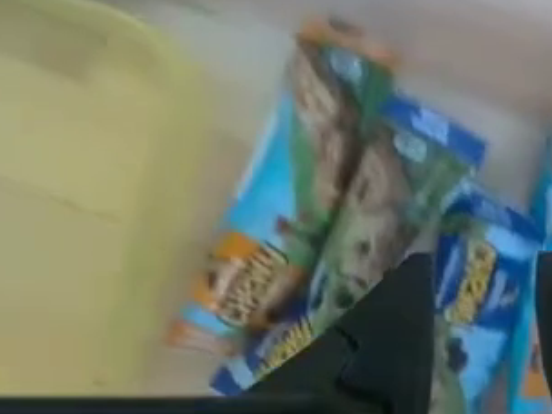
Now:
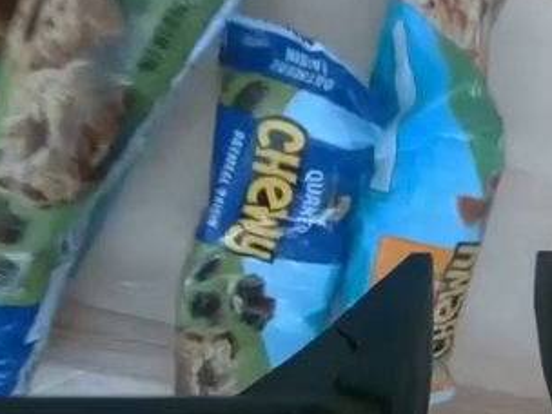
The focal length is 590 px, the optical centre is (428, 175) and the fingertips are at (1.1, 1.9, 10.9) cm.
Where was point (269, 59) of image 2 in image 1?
[472, 207]
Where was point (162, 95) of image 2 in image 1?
[426, 230]
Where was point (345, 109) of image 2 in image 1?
[518, 237]
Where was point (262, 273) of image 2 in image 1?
[462, 336]
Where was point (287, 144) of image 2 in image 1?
[485, 256]
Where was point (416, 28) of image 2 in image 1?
out of view
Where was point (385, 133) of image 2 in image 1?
[540, 250]
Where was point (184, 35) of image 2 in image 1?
[439, 198]
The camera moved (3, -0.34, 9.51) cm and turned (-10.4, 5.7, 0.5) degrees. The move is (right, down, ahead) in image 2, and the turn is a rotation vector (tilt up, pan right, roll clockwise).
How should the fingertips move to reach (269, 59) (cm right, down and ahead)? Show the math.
Same point in image 1: (472, 207)
Lens distortion: small
Corrected for the turn = (472, 207) rotated by (10.4, -5.7, -0.5) degrees = (413, 99)
Parallax in x = 413 - 269 = 144 px
Pixels from centre = 413 - 428 = -15 px
Depth = (focal length × move right - pixels from centre × move ahead) / parallax = (590 × 3 - (-15) × 9.51) / 144 = (1770 - (-142.65)) / 144 = 1912.65 / 144 = 13.3 cm
Right of the camera = (x - centre x) × depth / focal length = (269 - 428) × 13.3 / 590 = -3.6 cm
Down from the camera = (y - centre y) × depth / focal length = (59 - 175) × 13.3 / 590 = -2.6 cm
Offset = (right, down, depth) - fingertips = (-3.6, -2.6, 13.3) - (1.1, 1.9, 10.9) = (-4.7, -4.5, 2.4) cm
Would closing now pinch that exact spot? no
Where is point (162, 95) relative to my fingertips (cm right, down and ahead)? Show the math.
Same point in image 1: (426, 230)
Lens distortion: small
Corrected for the turn = (426, 230) rotated by (10.4, -5.7, -0.5) degrees = (367, 123)
Parallax in x = 367 - 162 = 205 px
Pixels from centre = 367 - 428 = -61 px
Depth = (focal length × move right - pixels from centre × move ahead) / parallax = (590 × 3 - (-61) × 9.51) / 205 = (1770 - (-580.11)) / 205 = 2350.11 / 205 = 11.5 cm
Right of the camera = (x - centre x) × depth / focal length = (162 - 428) × 11.5 / 590 = -5.2 cm
Down from the camera = (y - centre y) × depth / focal length = (95 - 175) × 11.5 / 590 = -1.6 cm
Offset = (right, down, depth) - fingertips = (-5.2, -1.6, 11.5) - (1.1, 1.9, 10.9) = (-6.3, -3.5, 0.6) cm
Would closing now pinch that exact spot? no
